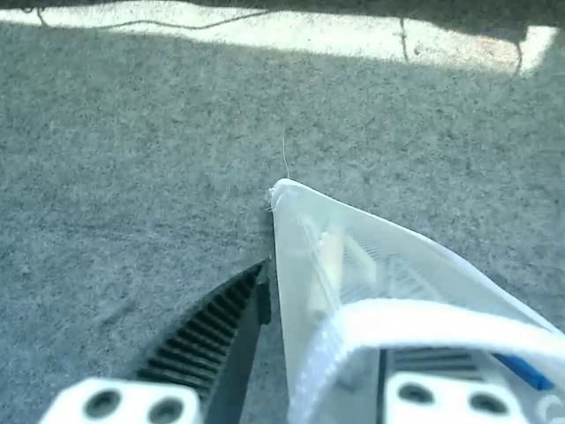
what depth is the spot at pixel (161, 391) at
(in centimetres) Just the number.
7.3
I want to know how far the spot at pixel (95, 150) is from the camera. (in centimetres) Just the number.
31.3
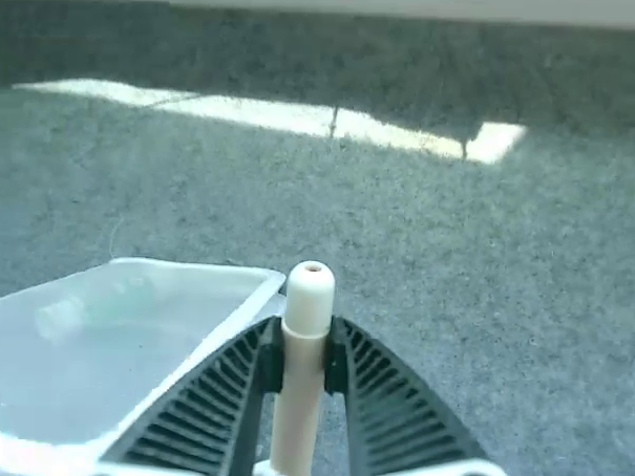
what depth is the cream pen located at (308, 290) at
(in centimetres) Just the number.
11.9
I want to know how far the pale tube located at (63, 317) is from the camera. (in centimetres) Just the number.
31.1
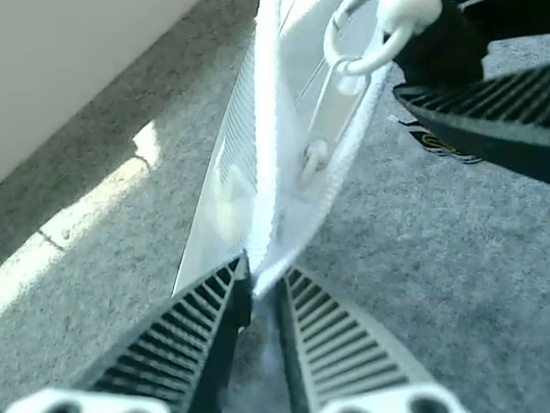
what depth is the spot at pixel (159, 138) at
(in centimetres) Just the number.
39.1
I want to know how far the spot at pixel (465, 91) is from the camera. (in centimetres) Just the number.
9.9
